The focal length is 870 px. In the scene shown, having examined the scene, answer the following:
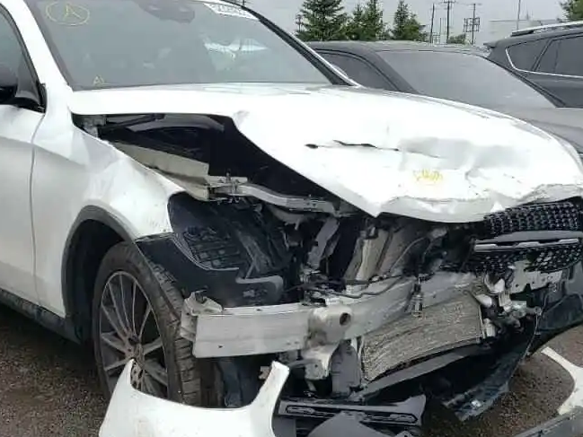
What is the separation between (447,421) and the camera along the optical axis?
3.48m

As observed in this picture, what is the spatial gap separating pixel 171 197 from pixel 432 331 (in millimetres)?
985

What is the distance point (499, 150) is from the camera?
9.72 ft

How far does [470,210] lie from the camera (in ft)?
8.70

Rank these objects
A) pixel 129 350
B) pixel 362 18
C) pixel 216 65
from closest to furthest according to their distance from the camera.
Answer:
pixel 129 350
pixel 216 65
pixel 362 18

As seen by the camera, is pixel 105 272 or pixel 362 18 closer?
pixel 105 272

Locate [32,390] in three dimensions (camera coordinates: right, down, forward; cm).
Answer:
(-116, 78, 384)

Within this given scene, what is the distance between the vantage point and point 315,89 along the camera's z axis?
3.70 meters

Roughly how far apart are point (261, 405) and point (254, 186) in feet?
2.22

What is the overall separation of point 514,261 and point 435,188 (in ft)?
1.58

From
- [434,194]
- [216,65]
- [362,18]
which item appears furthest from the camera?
[362,18]

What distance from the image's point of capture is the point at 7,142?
3.51 meters

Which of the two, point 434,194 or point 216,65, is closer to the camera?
point 434,194

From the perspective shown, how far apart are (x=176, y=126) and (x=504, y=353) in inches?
59.6

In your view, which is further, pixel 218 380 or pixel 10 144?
pixel 10 144

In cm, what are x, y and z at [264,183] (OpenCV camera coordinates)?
(-9, -11, 276)

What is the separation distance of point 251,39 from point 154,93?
1.29 m

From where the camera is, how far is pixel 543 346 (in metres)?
3.54

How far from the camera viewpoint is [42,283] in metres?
3.40

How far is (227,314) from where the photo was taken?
2.55m

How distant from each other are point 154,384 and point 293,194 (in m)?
0.86

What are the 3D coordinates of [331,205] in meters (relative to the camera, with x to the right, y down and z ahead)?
(0.12, -0.04, 2.66)

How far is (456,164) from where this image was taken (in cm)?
282
